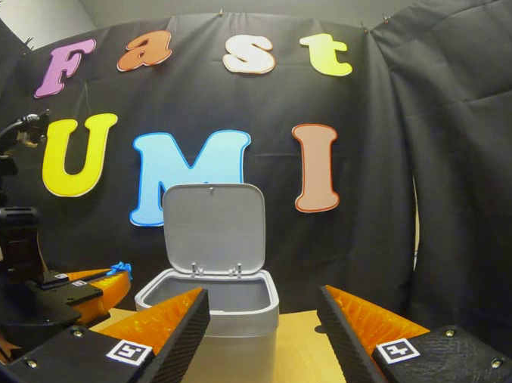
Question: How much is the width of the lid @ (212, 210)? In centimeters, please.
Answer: approximately 20 centimeters

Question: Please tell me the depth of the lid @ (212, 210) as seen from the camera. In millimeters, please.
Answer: approximately 431 millimeters

